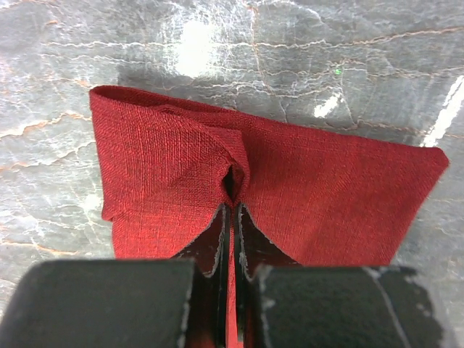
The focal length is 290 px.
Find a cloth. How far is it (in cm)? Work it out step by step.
Pixel: (336, 199)
Opposite edges: (101, 168), (407, 228)
Size in the image = √((407 − 101)² + (228 − 168)²) = 312 px
Actual size ≈ 16.7 cm
Distance from the camera = focal length × actual size / size in the image = 290 × 16.7 / 312 = 15.5 cm
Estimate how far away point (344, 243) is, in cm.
16.3
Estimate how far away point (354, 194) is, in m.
0.15
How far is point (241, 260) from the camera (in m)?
0.08
